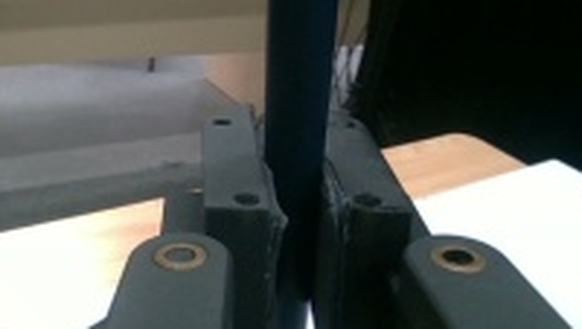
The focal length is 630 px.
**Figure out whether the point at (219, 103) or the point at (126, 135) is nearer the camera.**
The point at (126, 135)

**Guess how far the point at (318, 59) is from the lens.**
8.8 centimetres

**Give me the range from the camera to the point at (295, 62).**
8.8 centimetres

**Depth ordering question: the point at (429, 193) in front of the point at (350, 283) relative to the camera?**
No

